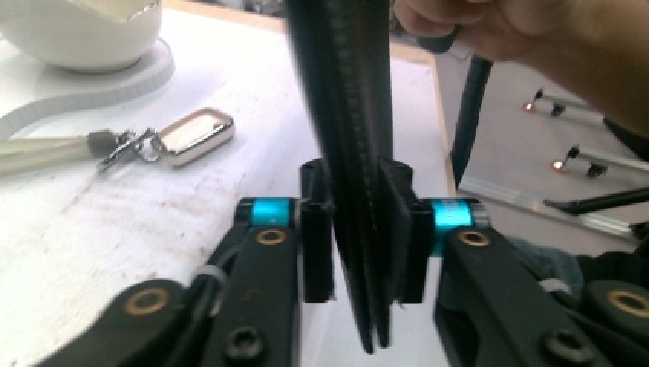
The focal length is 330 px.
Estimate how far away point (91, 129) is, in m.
0.28
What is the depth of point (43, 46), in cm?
27.0
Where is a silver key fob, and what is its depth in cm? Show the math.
Location: (204, 129)
Opposite edges: (160, 154), (227, 116)
Apparent size = √((227 - 160)² + (154 - 116)²) = 77 px
True size ≈ 6.5 cm
Distance = focal length · true size / apparent size = 330 · 6.5 / 77 = 27.9 cm
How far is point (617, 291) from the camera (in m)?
0.06
